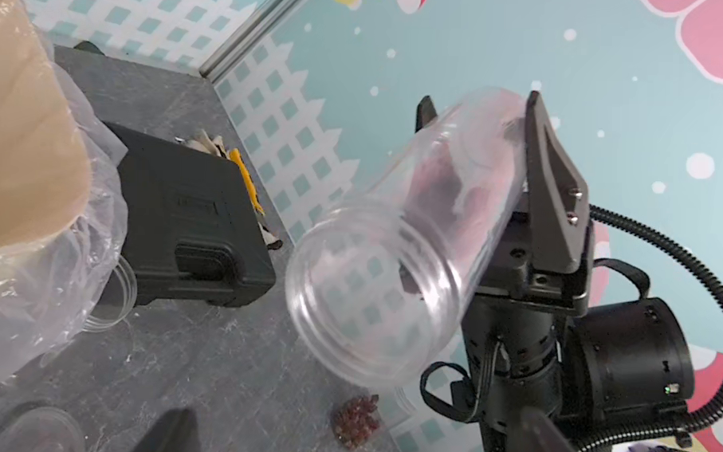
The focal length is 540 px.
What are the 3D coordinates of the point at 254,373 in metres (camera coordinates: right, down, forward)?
(-0.131, 0.163, 0.687)

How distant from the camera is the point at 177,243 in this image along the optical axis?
588mm

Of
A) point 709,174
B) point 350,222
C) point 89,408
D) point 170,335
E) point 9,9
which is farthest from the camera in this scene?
point 709,174

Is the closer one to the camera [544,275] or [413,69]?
[544,275]

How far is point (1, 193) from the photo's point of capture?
0.890 ft

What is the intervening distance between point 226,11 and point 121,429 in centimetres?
63.7

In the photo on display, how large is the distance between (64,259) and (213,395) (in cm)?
41.4

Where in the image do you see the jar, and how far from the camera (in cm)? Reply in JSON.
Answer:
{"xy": [395, 269], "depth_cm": 15.7}

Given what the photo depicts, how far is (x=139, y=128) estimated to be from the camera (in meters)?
0.73

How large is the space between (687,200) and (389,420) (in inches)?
21.07

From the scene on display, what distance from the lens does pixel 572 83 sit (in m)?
0.74

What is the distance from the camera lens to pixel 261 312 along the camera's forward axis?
753mm

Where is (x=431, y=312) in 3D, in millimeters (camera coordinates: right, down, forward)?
(20, 22, 157)

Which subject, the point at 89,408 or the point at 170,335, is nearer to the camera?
the point at 89,408

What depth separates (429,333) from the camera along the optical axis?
0.16 metres

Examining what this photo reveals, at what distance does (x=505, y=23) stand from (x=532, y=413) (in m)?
0.77

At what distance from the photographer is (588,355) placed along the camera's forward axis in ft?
1.09

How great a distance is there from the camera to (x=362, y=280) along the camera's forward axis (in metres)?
0.16
